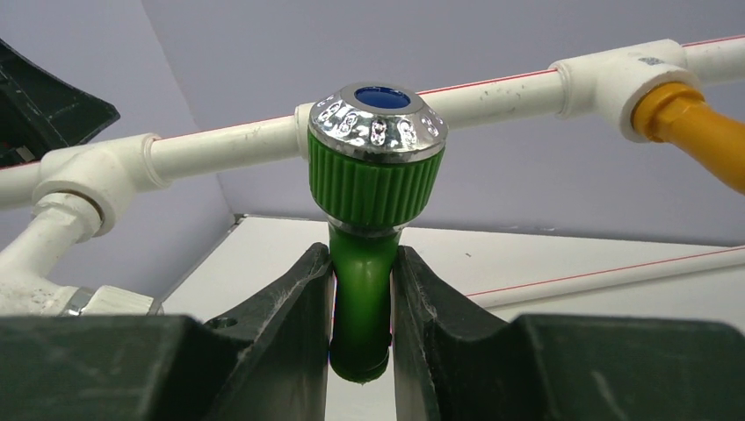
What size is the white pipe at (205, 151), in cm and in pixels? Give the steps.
Actual size ≈ 8.4 cm
Opposite edges: (152, 162), (296, 135)
Size in the image = √((296 − 152)² + (162 − 135)²) = 147 px
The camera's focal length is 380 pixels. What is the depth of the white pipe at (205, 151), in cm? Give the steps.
Depth = focal length × actual size / size in the image = 380 × 8.4 / 147 = 21.7 cm
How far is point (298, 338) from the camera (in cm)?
6.8
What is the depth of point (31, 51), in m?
0.538
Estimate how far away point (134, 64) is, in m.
0.686
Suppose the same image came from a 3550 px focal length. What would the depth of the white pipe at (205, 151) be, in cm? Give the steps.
Depth = focal length × actual size / size in the image = 3550 × 8.4 / 147 = 202.9 cm
